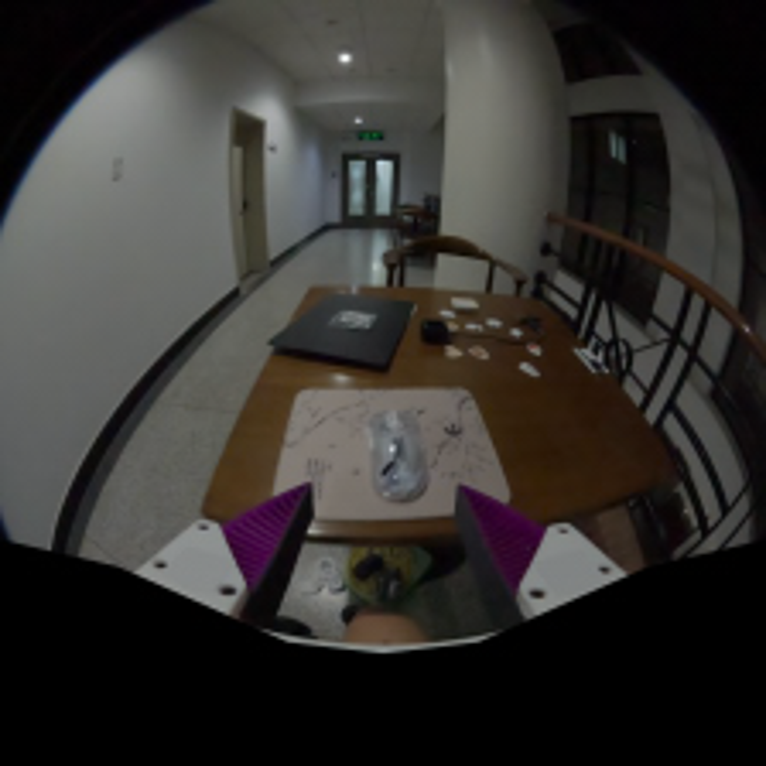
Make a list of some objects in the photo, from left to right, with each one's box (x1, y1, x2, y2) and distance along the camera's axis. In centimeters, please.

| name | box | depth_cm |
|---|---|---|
| black laptop | [270, 294, 414, 369] | 59.1 |
| beige placemat | [274, 390, 510, 520] | 35.7 |
| clear plastic bag | [369, 410, 427, 503] | 32.2 |
| wooden chair | [383, 236, 527, 294] | 112.6 |
| small black box | [421, 318, 451, 345] | 56.6 |

